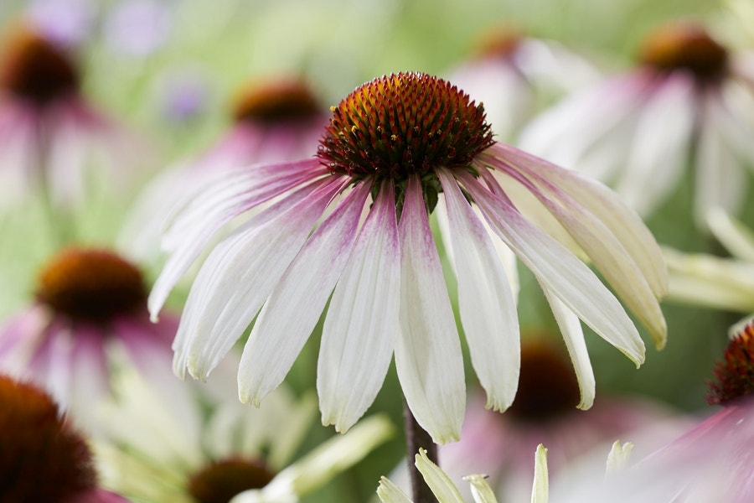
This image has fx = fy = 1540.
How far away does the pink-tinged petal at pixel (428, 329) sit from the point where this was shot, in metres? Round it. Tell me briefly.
The estimated depth of the pink-tinged petal at pixel (428, 329) from the camera is 0.25m.
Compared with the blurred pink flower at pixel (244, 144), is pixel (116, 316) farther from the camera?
No.
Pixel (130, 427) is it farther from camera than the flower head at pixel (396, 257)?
Yes.
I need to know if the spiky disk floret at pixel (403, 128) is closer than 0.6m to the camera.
Yes.
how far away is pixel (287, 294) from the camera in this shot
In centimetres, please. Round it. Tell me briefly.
The estimated depth of pixel (287, 294) from the camera is 26cm.
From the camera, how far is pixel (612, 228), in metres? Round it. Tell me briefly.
The distance from the camera to pixel (612, 228) is 0.28m.
